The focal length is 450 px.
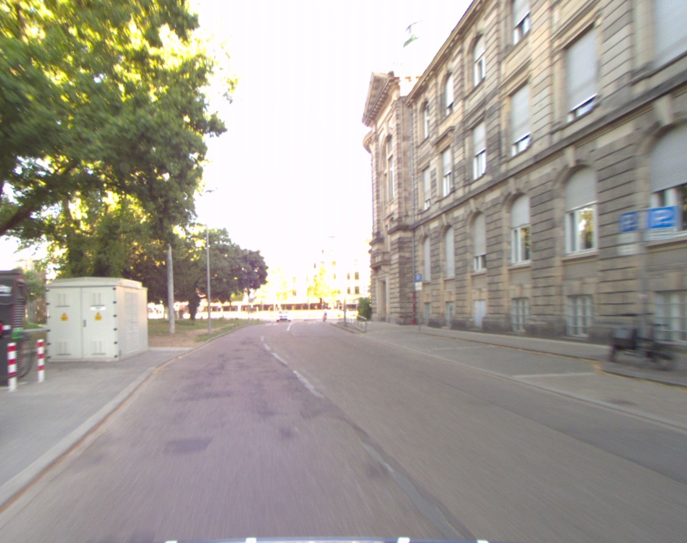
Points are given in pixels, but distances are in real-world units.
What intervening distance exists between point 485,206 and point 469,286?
4.12m

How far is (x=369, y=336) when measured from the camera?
26.6m

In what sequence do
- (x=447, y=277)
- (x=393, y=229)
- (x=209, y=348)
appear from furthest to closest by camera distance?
(x=393, y=229)
(x=447, y=277)
(x=209, y=348)

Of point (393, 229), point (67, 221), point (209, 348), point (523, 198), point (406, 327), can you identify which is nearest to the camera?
point (209, 348)

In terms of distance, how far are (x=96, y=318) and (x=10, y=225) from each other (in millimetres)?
5186

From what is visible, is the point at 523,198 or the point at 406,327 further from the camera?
the point at 406,327

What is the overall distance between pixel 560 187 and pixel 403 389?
465 inches

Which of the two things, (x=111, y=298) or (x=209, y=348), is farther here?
(x=209, y=348)

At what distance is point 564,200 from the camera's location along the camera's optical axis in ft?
59.5

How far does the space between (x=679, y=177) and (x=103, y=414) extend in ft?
49.3

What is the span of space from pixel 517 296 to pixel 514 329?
149 centimetres

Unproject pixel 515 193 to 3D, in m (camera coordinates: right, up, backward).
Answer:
(6.66, 3.05, -20.69)

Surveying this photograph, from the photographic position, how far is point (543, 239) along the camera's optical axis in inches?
739

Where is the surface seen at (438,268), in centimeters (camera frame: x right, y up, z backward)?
(521, 5, -2875)

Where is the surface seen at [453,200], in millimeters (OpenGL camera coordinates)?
(5516, 3680, -26602)

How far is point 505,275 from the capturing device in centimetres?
2145

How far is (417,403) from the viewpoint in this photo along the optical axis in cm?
813

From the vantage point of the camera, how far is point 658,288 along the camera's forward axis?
46.4 feet

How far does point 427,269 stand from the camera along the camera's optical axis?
31398 mm

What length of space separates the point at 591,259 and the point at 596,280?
2.25 feet

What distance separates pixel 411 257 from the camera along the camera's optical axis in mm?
32702

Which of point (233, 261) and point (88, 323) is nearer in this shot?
point (88, 323)

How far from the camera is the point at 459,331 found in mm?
25348
